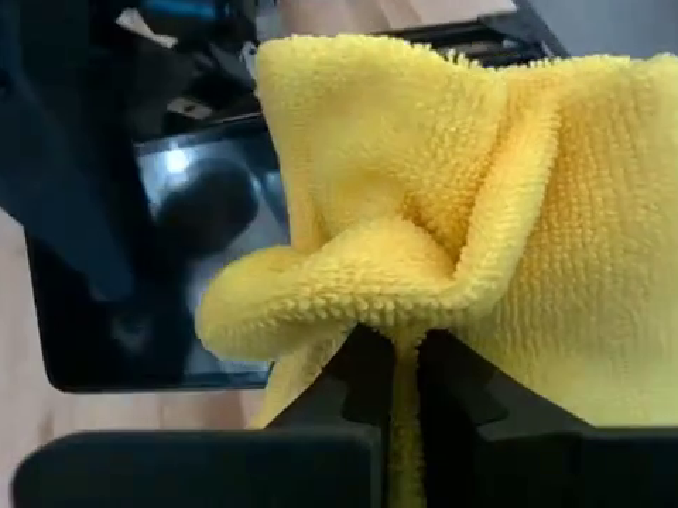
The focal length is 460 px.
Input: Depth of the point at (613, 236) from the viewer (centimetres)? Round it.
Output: 9
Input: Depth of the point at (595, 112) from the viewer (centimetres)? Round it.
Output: 9
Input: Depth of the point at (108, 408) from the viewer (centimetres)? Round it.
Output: 34
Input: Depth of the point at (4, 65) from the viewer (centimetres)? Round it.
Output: 12
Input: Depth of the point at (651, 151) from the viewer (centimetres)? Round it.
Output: 8
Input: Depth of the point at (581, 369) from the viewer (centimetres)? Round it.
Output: 9
